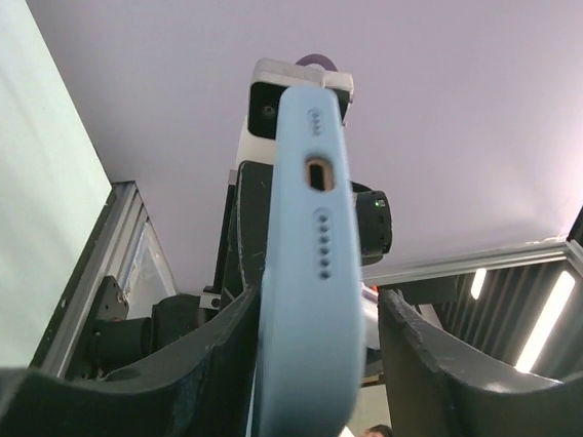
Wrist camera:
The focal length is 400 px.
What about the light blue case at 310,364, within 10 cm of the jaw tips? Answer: yep
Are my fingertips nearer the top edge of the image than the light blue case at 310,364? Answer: yep
